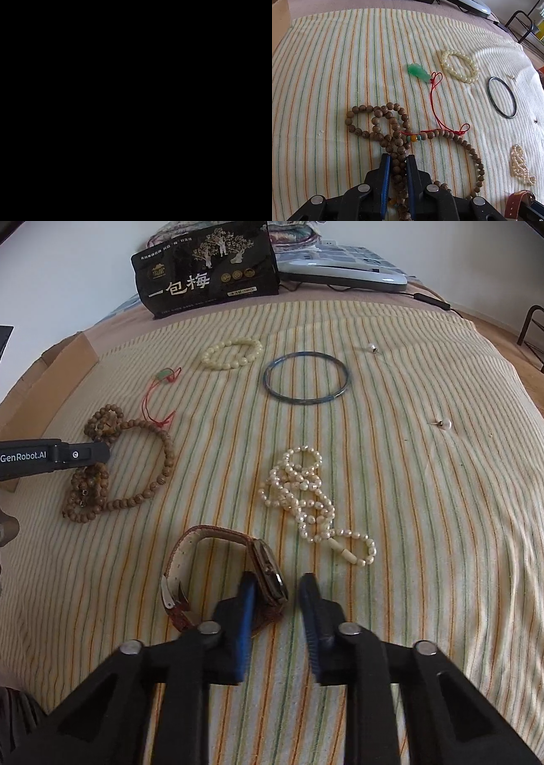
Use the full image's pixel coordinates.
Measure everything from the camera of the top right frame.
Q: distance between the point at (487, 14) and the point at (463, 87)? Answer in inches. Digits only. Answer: 13.8
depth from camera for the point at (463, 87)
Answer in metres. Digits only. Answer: 0.183
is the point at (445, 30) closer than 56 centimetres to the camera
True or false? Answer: true
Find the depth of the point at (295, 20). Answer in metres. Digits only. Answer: 0.167
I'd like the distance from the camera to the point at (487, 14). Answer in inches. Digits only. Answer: 13.5
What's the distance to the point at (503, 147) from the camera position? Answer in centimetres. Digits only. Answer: 16.5
